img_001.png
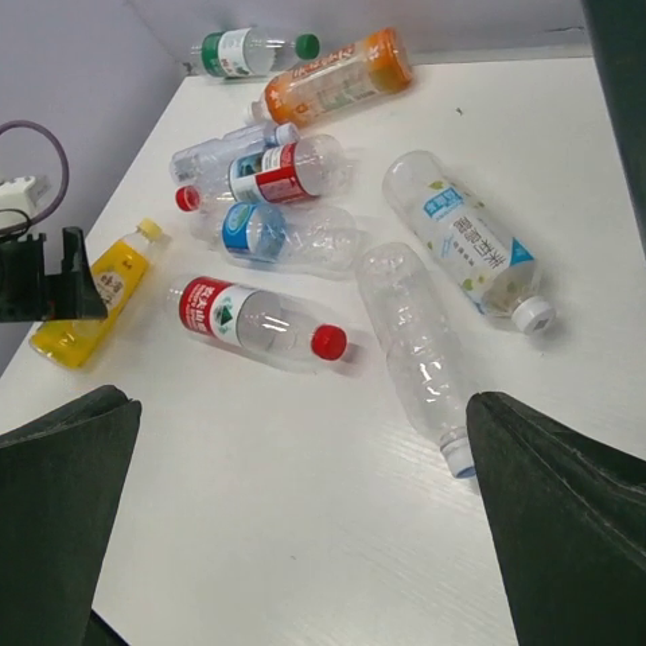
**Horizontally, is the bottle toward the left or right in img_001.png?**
right

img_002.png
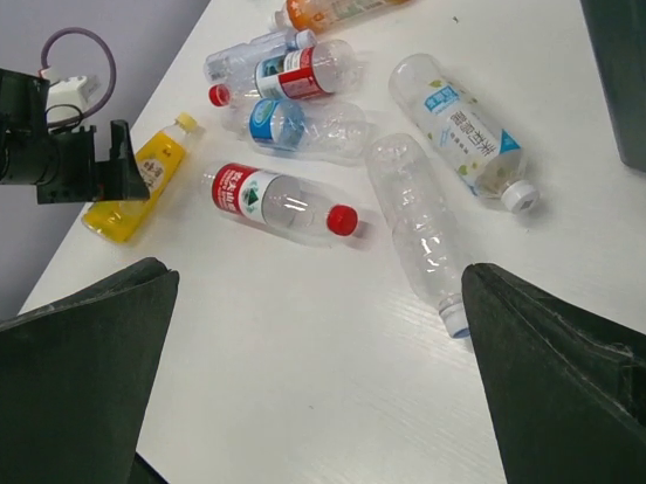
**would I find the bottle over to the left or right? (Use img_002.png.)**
right

